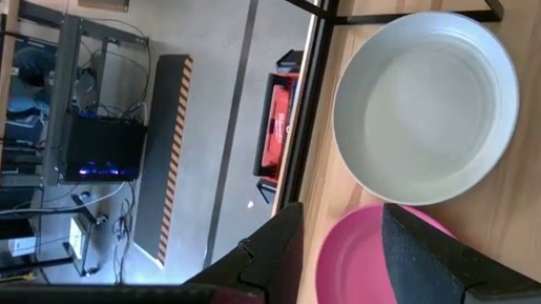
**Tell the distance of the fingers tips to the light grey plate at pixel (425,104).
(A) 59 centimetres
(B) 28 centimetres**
(B)

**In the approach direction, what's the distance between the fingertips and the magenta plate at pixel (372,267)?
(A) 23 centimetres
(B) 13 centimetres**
(A)

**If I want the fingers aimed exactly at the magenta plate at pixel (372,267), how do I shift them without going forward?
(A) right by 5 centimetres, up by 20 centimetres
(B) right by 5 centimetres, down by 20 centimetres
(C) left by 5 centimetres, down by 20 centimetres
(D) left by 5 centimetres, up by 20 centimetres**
(B)

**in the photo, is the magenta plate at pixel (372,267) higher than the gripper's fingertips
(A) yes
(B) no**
(B)

